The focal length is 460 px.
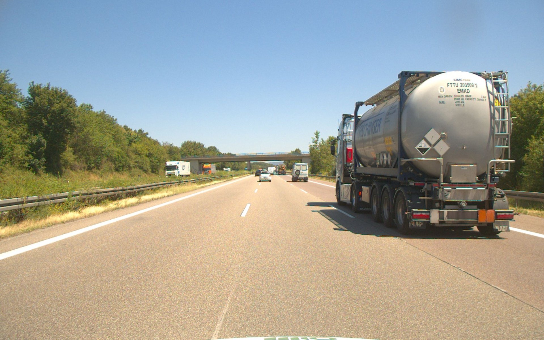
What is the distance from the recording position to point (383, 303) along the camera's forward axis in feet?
17.8

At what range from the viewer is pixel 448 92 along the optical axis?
32.1ft

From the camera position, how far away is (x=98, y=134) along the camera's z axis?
7853 centimetres

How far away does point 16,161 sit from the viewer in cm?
5648

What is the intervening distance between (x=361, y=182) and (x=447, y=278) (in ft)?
42.9

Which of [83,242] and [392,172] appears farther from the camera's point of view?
[392,172]

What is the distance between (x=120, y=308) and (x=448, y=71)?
8.11 metres

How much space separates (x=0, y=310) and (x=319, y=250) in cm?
553

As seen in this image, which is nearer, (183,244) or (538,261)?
(538,261)

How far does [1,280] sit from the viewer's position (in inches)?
256

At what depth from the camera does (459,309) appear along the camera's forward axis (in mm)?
5238

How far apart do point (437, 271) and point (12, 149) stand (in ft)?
195

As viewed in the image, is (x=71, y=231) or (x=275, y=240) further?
(x=71, y=231)

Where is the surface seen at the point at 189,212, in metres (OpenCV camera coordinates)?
(-3.27, 1.63, 17.19)

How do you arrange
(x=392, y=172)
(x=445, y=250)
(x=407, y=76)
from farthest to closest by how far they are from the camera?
1. (x=392, y=172)
2. (x=407, y=76)
3. (x=445, y=250)

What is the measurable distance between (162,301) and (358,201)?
40.6ft

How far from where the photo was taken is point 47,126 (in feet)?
200

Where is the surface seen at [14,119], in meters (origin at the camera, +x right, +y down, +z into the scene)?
(-36.02, -6.22, 62.95)

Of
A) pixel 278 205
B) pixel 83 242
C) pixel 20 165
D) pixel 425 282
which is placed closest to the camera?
pixel 425 282

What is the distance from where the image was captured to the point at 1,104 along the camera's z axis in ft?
188

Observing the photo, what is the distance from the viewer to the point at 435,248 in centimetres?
943

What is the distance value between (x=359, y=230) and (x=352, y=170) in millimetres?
7431

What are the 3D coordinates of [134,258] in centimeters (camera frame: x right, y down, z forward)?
(-251, 154, 808)
